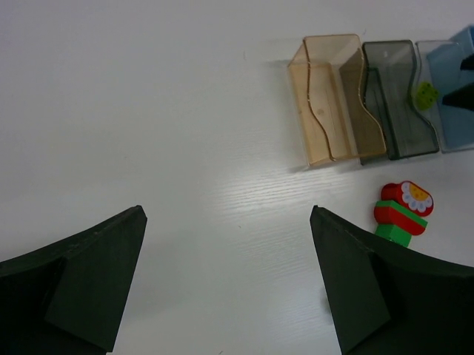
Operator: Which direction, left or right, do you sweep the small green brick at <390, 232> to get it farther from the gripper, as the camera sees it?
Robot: right
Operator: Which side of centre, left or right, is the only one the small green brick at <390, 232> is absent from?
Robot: left
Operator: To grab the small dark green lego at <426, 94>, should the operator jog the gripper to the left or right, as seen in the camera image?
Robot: right
